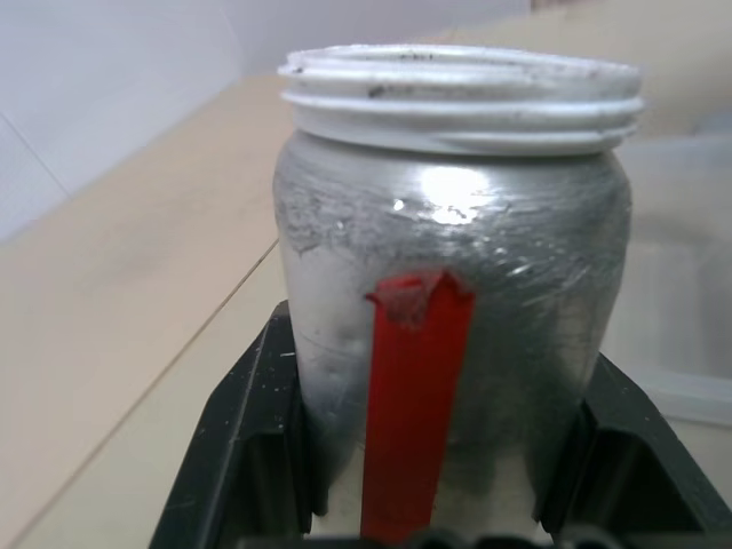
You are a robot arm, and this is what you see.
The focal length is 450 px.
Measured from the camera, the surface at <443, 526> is 6.5 centimetres away.
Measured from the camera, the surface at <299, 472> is 6.4 centimetres away.
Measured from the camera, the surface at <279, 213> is 6.1 centimetres away.
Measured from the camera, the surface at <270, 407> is 6.2 centimetres away.
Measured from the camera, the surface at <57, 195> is 52.5 centimetres away.
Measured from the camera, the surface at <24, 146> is 49.4 centimetres away.
